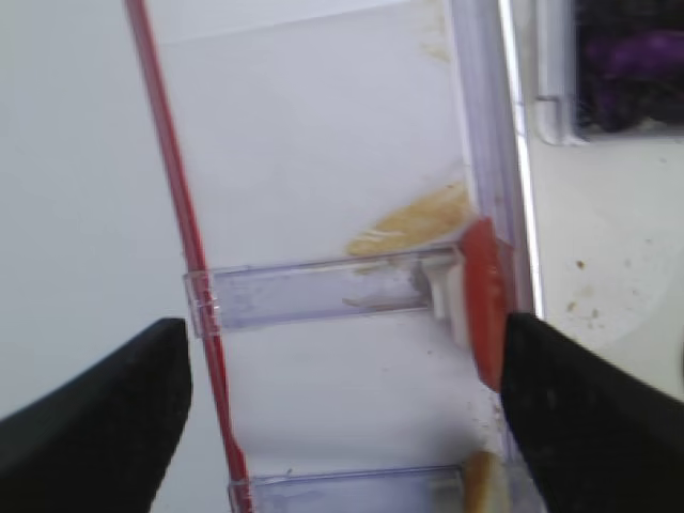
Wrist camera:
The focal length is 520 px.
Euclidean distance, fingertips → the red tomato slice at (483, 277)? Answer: 5.0 in
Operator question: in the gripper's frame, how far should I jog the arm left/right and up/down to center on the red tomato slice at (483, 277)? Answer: right: 2.5 in; down: 1.3 in
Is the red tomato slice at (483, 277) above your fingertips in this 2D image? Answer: yes
